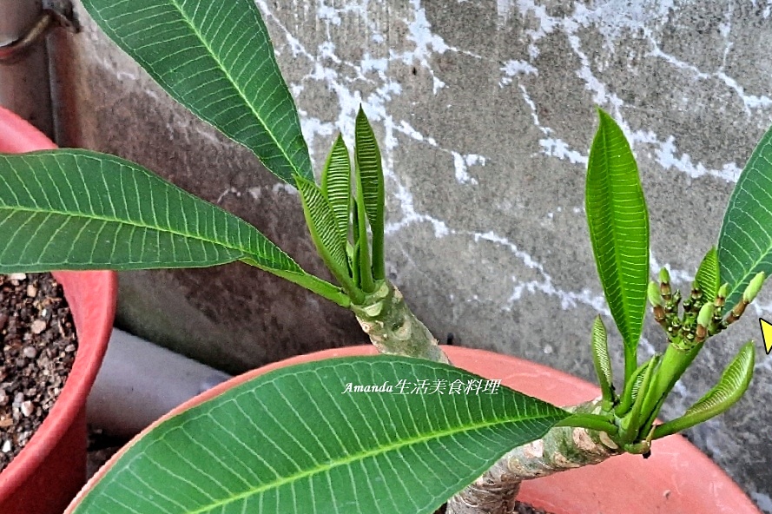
Of the spot at (416, 372) and the spot at (750, 17), the one farther from the camera is the spot at (750, 17).
The depth of the flower bud cluster is sixty-three centimetres.
In this image, the depth of the spot at (183, 214) is roughly sixty-eight centimetres.
Along the camera's viewing axis, the spot at (122, 206) is sixty-seven centimetres out.
